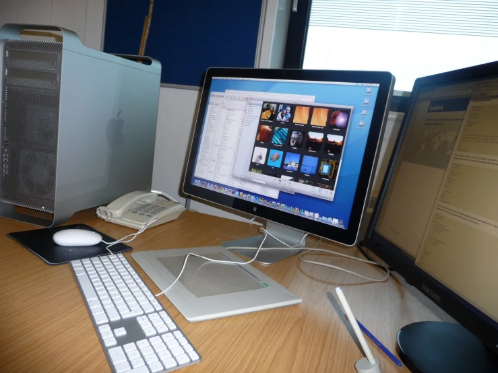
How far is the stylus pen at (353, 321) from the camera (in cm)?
49.2
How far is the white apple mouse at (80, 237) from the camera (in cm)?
73.8
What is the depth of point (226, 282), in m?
0.651
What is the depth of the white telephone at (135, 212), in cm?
97.6
